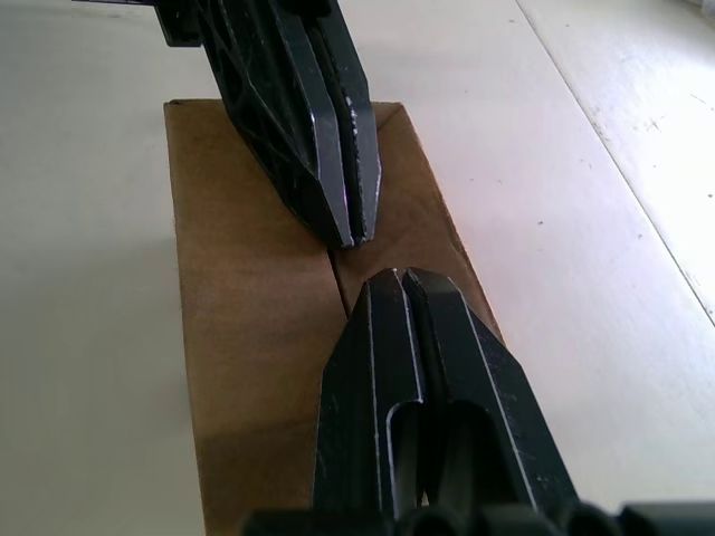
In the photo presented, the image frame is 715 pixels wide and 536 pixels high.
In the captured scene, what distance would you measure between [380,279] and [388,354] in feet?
0.110

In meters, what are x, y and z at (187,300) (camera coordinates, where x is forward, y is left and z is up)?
(0.092, 0.036, -0.007)

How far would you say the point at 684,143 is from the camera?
0.867 feet

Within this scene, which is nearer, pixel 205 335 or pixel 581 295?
pixel 205 335

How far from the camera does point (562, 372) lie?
164 mm

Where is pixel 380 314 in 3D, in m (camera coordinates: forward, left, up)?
(0.080, -0.004, -0.009)

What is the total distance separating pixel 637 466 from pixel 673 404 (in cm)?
3.4

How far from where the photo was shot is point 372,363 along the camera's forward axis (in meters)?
0.065

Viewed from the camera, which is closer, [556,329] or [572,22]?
[556,329]

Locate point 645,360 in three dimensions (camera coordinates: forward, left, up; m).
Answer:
(0.177, -0.117, -0.038)

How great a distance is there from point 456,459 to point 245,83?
0.273ft

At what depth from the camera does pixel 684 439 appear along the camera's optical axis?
0.537 ft

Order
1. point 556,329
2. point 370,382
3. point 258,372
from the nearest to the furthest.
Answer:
1. point 370,382
2. point 258,372
3. point 556,329

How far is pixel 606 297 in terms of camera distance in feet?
0.618

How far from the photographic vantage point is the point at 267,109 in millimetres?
92

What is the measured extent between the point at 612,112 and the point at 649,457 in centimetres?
20.0

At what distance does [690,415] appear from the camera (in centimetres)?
17.0

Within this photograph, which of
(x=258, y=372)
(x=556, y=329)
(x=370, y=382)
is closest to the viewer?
(x=370, y=382)

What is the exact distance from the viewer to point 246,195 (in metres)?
0.108

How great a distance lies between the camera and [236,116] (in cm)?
10.1

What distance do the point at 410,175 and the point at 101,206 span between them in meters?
0.106
